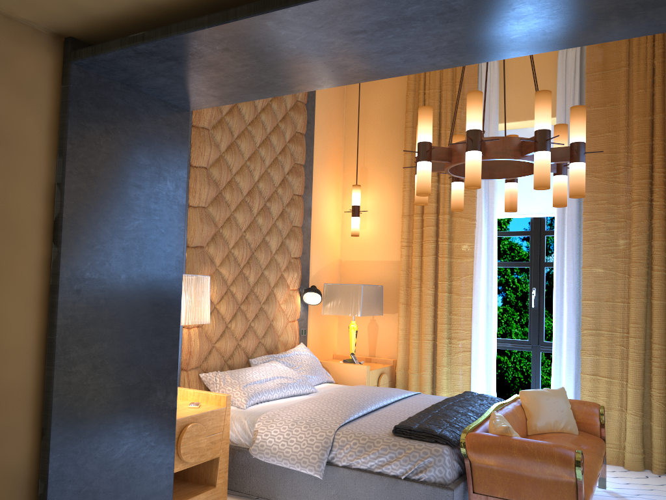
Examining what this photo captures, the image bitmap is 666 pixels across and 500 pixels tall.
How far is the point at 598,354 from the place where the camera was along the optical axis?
4.85m

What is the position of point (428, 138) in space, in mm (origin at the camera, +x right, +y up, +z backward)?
(572, 734, -3438)

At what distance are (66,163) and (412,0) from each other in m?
1.25

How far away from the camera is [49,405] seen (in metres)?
1.91

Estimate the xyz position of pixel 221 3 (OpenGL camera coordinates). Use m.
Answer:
(-0.33, 0.76, -1.71)

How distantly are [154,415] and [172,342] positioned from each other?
0.96 ft

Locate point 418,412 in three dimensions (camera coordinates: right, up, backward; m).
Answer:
(0.55, -0.97, -3.72)

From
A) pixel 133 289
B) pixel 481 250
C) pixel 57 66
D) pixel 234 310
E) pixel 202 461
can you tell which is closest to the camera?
pixel 57 66

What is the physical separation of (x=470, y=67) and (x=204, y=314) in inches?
142

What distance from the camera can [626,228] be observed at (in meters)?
4.79

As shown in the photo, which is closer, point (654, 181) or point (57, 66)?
point (57, 66)

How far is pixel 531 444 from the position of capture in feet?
9.78

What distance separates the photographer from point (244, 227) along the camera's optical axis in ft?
15.3

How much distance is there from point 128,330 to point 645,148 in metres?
4.32

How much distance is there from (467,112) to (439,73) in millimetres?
2669

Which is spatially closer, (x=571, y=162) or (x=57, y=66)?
(x=57, y=66)

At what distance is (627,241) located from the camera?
188 inches

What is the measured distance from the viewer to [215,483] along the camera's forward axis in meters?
3.47

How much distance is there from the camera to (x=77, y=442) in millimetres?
1996

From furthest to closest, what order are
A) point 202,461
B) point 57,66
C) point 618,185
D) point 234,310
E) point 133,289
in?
1. point 618,185
2. point 234,310
3. point 202,461
4. point 133,289
5. point 57,66

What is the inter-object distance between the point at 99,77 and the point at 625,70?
4.40 m

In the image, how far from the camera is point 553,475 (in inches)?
116

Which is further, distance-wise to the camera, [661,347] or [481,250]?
[481,250]
